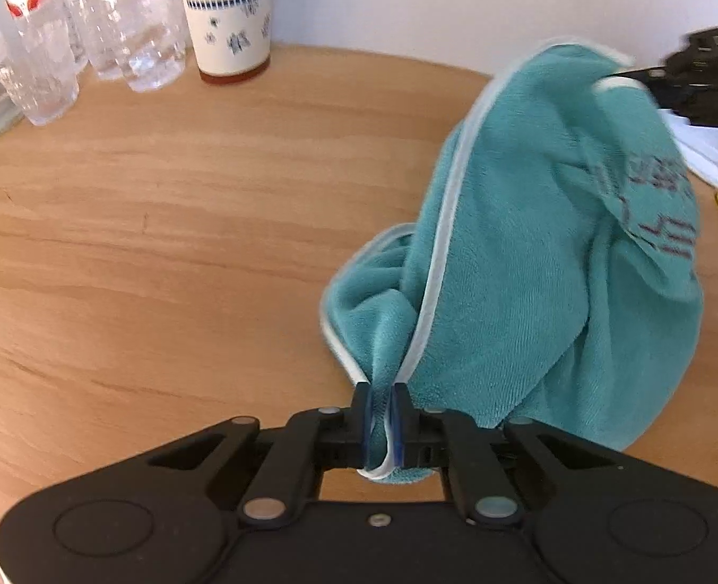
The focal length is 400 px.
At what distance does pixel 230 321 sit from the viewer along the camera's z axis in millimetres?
222

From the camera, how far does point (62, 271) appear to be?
0.224 meters

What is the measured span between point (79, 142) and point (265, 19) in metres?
0.191

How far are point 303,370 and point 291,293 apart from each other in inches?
1.81

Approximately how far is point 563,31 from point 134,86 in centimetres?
40.2

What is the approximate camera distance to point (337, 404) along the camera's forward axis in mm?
208

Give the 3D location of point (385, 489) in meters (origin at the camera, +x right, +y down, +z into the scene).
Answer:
(0.013, 0.101, 0.190)

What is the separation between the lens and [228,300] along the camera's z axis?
0.746 feet

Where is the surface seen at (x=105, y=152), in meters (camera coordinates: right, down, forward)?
(-0.210, -0.113, 0.269)

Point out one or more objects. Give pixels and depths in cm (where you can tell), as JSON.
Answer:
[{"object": "round wooden bench", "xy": [169, 229], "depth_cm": 24.3}, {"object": "tall white patterned cup", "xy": [231, 5], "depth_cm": 23.6}, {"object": "teal towel", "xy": [529, 260]}]

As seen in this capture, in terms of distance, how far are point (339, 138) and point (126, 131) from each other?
18.4 cm

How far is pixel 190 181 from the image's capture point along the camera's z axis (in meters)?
0.260

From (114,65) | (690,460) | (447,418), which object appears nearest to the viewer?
(447,418)

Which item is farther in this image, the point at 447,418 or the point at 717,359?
the point at 717,359

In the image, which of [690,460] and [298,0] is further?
[298,0]

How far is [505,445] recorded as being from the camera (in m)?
0.085

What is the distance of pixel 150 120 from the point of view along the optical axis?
0.936 ft

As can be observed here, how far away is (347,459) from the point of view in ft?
0.313
